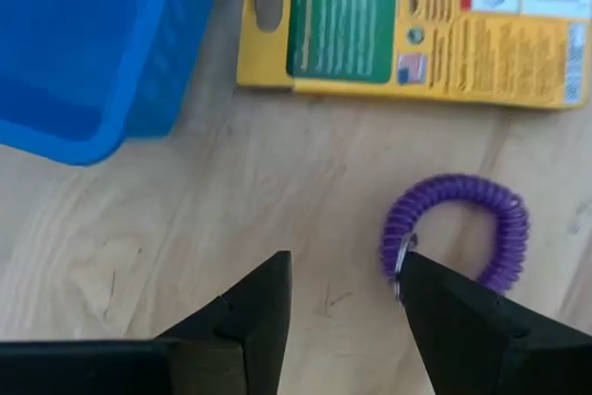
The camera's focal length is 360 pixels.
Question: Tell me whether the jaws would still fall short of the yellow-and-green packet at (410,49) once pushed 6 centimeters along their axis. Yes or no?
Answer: No.

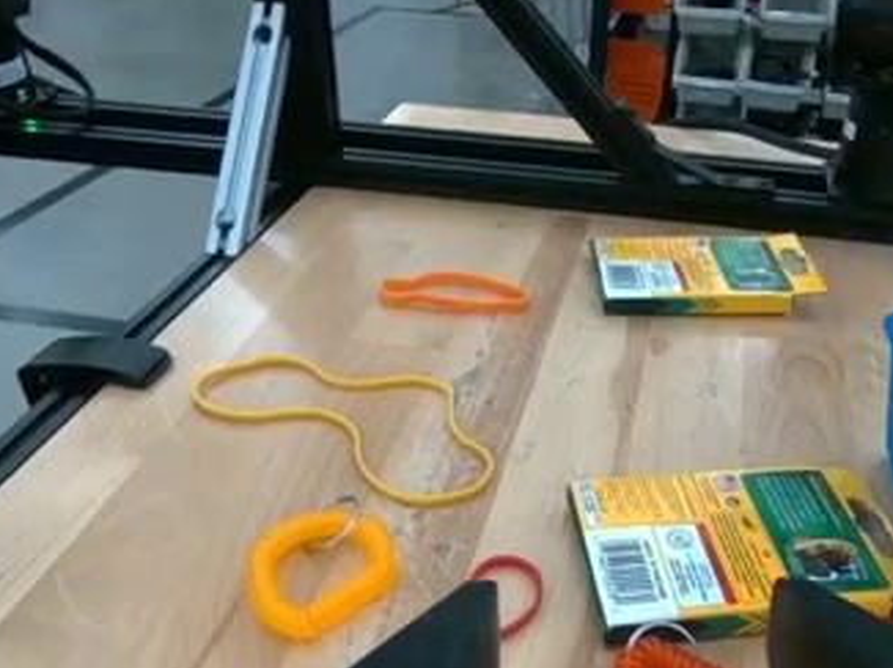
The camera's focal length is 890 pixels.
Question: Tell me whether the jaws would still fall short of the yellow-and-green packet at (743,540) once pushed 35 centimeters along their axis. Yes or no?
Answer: No.

